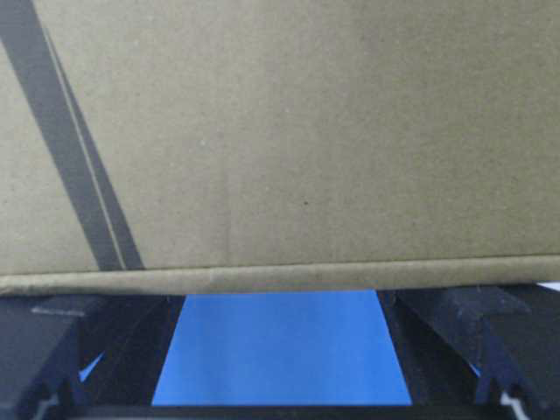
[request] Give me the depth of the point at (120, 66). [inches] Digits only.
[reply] 3.4
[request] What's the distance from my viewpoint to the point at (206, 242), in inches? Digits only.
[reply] 3.8
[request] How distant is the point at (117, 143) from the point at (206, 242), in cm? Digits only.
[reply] 2.2
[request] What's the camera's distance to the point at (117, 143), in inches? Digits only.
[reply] 3.6
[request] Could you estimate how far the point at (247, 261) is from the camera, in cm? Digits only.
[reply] 9.8
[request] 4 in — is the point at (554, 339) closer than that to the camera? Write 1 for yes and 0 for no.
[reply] 1
